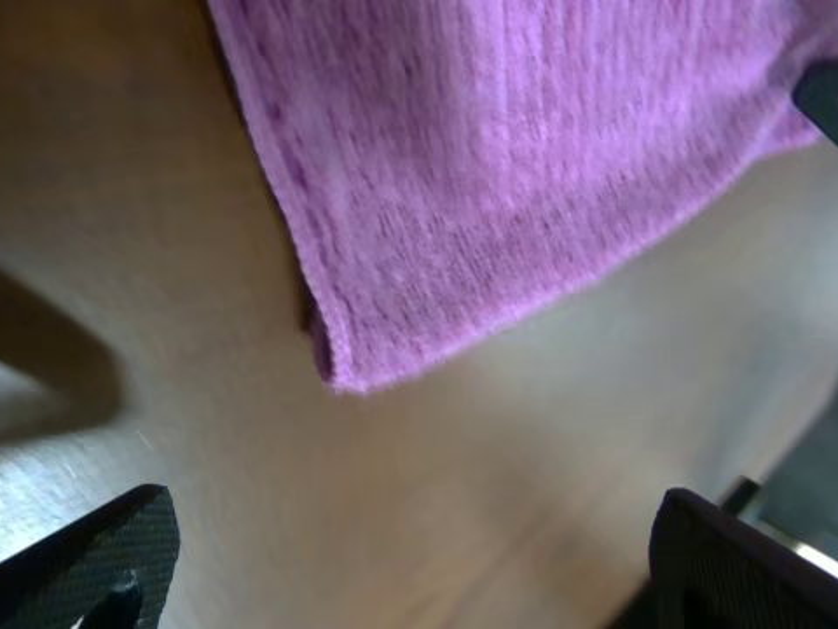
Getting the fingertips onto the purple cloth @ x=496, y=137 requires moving twenty-two millimetres to the right, fifty-one millimetres up and seventy-two millimetres forward.
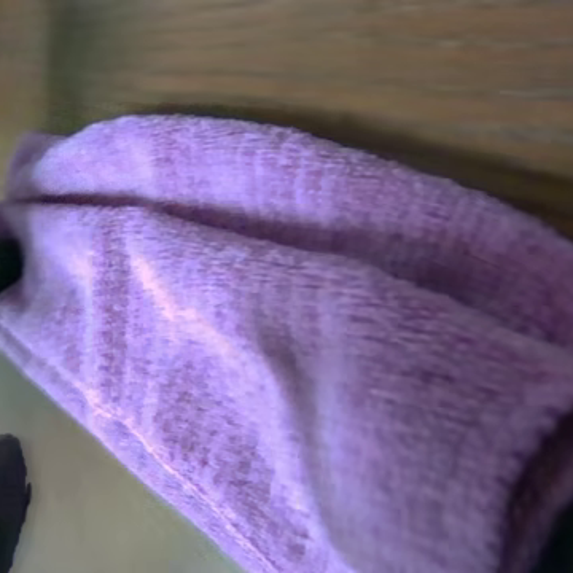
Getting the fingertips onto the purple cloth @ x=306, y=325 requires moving thirteen millimetres to the right, twenty-two millimetres up and sixteen millimetres forward.
